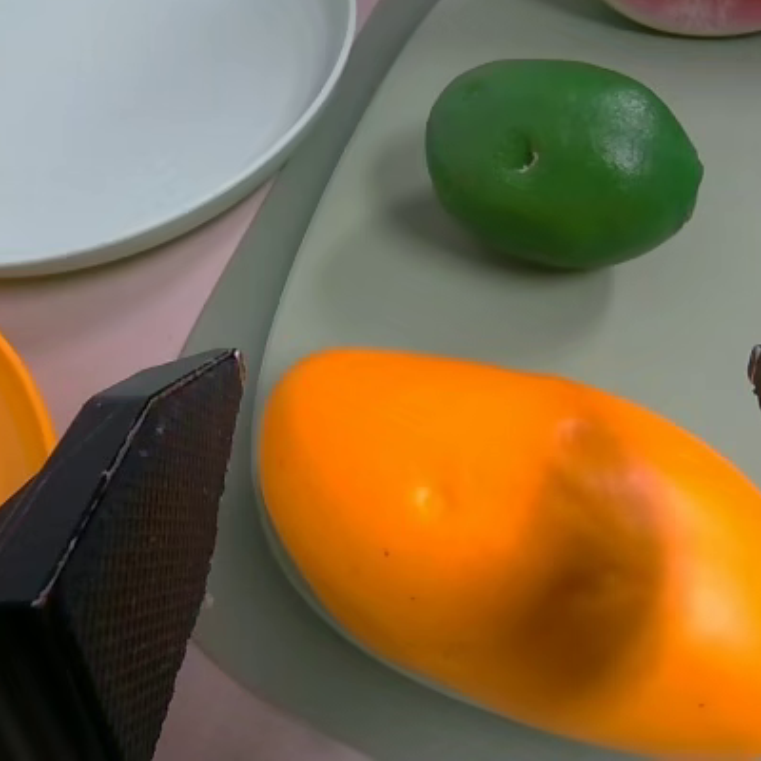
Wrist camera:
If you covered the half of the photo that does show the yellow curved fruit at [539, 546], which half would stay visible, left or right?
left
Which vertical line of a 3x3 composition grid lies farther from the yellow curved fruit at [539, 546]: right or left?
left
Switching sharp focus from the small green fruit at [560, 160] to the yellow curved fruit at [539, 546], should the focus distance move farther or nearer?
nearer
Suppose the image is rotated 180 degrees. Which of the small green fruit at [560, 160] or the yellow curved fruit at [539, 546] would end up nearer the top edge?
the yellow curved fruit
